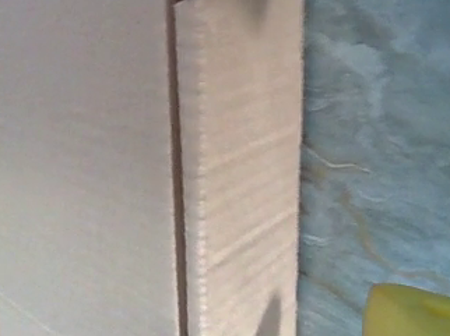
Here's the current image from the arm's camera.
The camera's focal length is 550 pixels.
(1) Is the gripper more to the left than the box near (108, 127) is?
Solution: no
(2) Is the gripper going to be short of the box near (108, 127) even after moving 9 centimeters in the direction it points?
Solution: no
